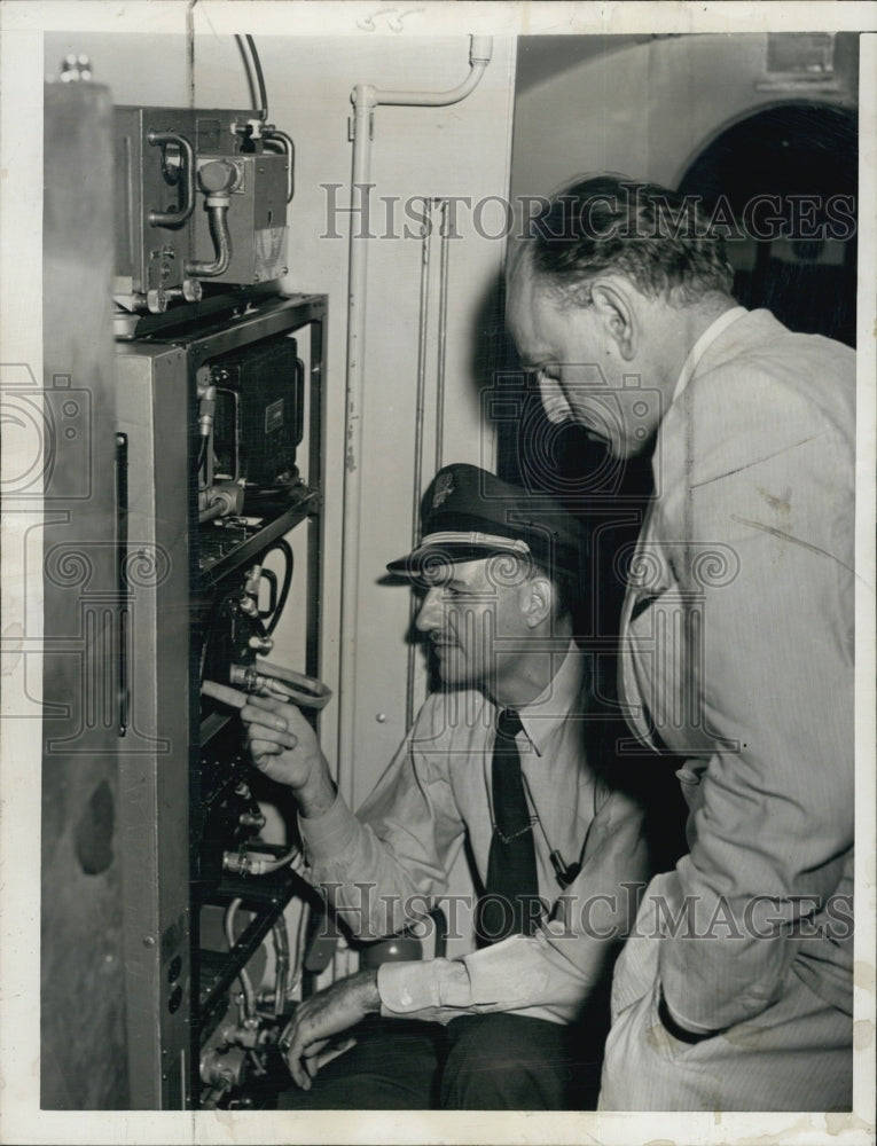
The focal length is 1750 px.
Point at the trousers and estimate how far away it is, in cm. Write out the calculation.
Pixel: (459, 1067)
Edges: (280, 1095), (601, 1058)
Apparent size = √((601 - 280)² + (1095 - 1058)²) = 323 px
True size ≈ 35.8 cm
Depth = focal length × true size / apparent size = 1750 × 35.8 / 323 = 194.0 cm
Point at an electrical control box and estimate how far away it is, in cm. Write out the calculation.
Pixel: (196, 203)
Edges: (159, 311), (228, 111)
Apparent size = √((228 - 159)² + (311 - 111)²) = 212 px
True size ≈ 21.9 cm
Depth = focal length × true size / apparent size = 1750 × 21.9 / 212 = 180.8 cm
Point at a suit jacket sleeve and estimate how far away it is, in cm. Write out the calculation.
Pixel: (765, 700)
Edges: (746, 1017), (769, 384)
Apparent size = √((769 - 746)² + (1017 - 384)²) = 633 px
True size ≈ 64.5 cm
Depth = focal length × true size / apparent size = 1750 × 64.5 / 633 = 178.3 cm
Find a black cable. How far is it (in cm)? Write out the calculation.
Pixel: (286, 581)
Edges: (269, 635), (286, 539)
Apparent size = √((286 - 269)² + (635 - 539)²) = 97 px
True size ≈ 11.6 cm
Depth = focal length × true size / apparent size = 1750 × 11.6 / 97 = 209.3 cm
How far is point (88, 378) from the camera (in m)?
1.709
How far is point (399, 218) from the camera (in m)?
1.877
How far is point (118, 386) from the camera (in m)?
1.694
